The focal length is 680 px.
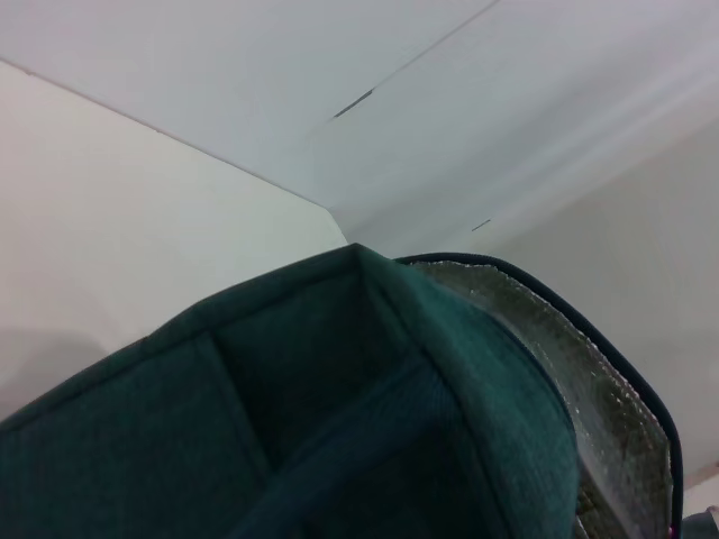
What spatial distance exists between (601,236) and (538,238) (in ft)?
0.47

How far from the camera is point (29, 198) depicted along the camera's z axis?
0.36m

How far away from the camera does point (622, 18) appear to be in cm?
75.8

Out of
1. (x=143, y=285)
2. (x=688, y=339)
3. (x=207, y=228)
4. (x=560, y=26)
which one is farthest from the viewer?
(x=688, y=339)

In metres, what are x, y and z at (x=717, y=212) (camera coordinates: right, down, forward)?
(0.835, -0.137, 1.583)

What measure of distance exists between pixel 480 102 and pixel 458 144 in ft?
0.31

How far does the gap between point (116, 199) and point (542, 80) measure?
562 mm

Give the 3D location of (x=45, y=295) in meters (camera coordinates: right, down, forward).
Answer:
(-0.145, 0.011, 0.328)

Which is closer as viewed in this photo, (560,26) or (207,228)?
(207,228)

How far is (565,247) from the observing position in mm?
1672

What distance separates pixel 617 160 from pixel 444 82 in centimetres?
87.9

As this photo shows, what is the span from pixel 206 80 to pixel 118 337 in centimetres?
22.7

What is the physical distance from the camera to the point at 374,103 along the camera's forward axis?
66.3 cm

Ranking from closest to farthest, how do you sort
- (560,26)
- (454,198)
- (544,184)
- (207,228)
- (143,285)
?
(143,285) < (207,228) < (560,26) < (454,198) < (544,184)

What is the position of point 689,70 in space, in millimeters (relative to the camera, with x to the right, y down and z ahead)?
(515, -311, 1058)

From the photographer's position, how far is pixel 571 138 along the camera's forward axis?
1.09 metres

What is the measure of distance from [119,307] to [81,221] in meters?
0.06

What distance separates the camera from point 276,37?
496mm

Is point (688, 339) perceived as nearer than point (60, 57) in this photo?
No

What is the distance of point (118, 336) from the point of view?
360mm

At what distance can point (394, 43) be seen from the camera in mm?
579

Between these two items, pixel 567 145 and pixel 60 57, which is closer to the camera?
pixel 60 57

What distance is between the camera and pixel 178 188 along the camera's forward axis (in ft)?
1.71
